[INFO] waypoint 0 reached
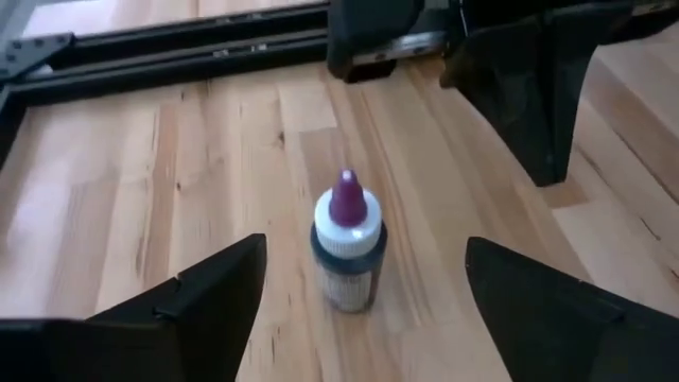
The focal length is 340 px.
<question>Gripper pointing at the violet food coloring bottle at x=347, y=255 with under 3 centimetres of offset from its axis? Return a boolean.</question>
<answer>True</answer>
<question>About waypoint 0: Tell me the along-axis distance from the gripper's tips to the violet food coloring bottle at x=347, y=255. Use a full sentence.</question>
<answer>The approach-axis offset between the TCP and the violet food coloring bottle at x=347, y=255 is 2.7 centimetres.</answer>
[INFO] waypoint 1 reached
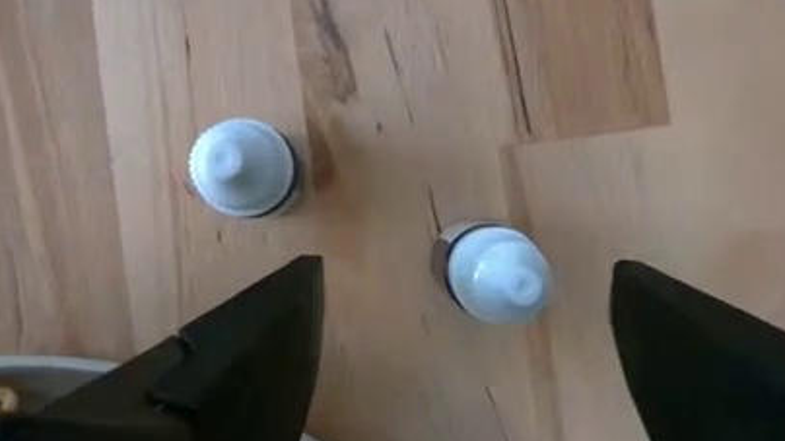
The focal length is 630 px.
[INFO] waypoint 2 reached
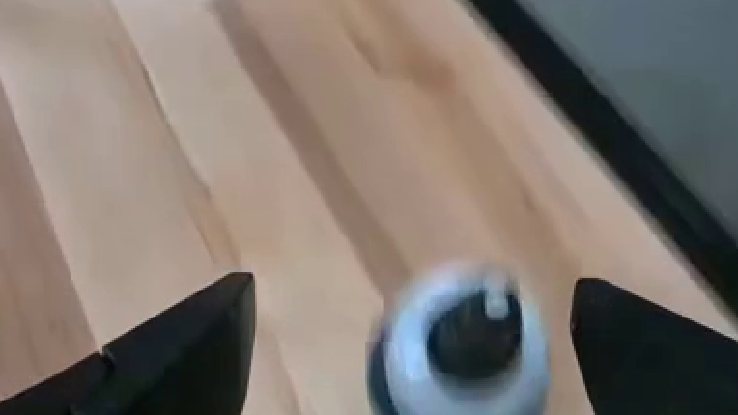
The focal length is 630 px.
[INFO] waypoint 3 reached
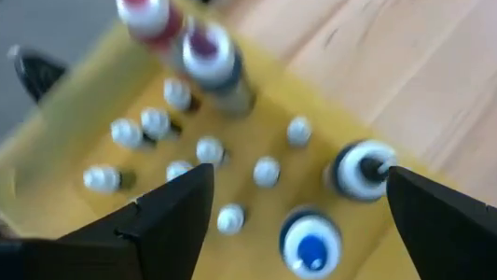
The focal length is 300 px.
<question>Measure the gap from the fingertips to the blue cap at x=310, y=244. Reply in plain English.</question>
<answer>Distance from the fingertips to the blue cap at x=310, y=244: 5.0 centimetres.</answer>
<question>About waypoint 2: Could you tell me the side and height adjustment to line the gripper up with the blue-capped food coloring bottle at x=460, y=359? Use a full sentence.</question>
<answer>To center the blue-capped food coloring bottle at x=460, y=359 on the tool axis, the gripper moves 0.4 centimetres to the right and 0.1 centimetres down.</answer>
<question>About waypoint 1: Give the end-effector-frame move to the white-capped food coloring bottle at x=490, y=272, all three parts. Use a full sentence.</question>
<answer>The end effector reaches the white-capped food coloring bottle at x=490, y=272 with its fingertips after moving 0.1 centimetres to the right, 0.5 centimetres up and 0.2 centimetres back.</answer>
